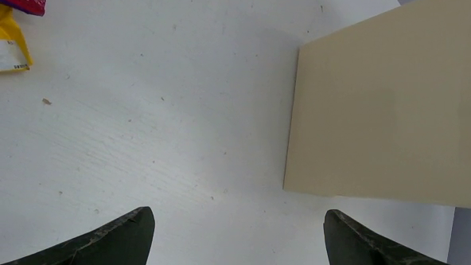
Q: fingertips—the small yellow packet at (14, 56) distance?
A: 0.235 m
